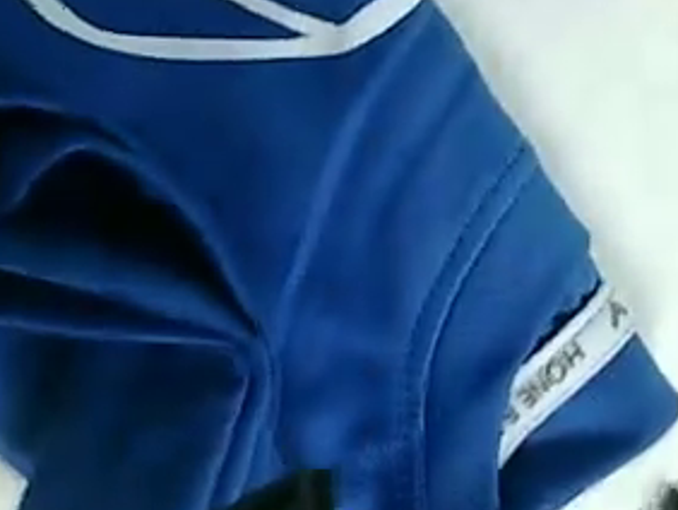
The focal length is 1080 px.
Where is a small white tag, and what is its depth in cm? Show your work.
Position in the image: (563, 354)
Endpoints: (500, 434), (624, 303)
Size in the image = sqrt((624 - 500)^2 + (434 - 303)^2) = 180 px
Real size ≈ 3.2 cm
Depth = focal length * real size / size in the image = 1080 * 3.2 / 180 = 19.2 cm
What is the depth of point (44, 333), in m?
0.187
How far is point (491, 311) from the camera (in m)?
0.185
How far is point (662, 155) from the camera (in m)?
0.200
